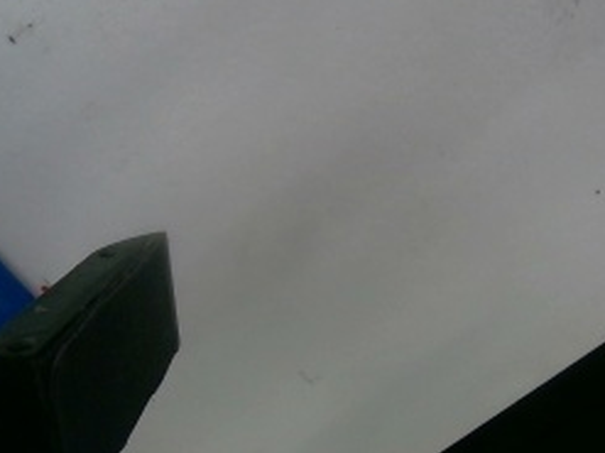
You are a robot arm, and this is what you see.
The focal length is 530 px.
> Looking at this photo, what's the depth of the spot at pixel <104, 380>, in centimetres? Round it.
8 cm
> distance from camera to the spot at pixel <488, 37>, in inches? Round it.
7 in
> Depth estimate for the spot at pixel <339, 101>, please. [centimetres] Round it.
19 cm
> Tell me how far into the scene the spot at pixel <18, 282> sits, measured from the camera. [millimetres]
205 mm
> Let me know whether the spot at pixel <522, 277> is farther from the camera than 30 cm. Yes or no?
no
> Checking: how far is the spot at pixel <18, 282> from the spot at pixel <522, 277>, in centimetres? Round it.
19 cm
